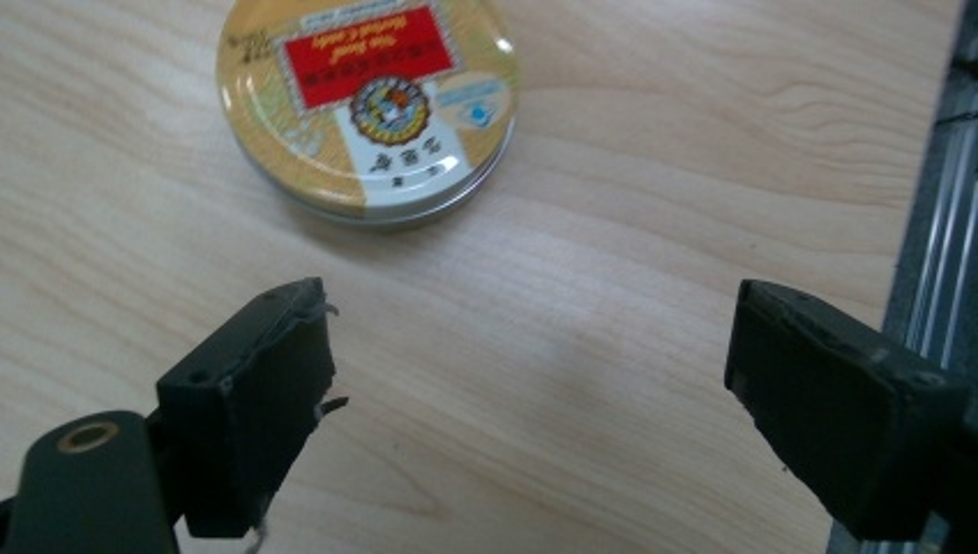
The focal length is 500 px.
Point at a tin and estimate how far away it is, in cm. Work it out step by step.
Location: (367, 107)
Endpoints: (224, 113), (515, 113)
Size in the image = 515 - 224 = 291 px
Real size ~ 6.6 cm
Depth = focal length * real size / size in the image = 500 * 6.6 / 291 = 11.3 cm
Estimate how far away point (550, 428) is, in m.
0.133
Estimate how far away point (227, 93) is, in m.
0.112
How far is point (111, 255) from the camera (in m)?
0.127
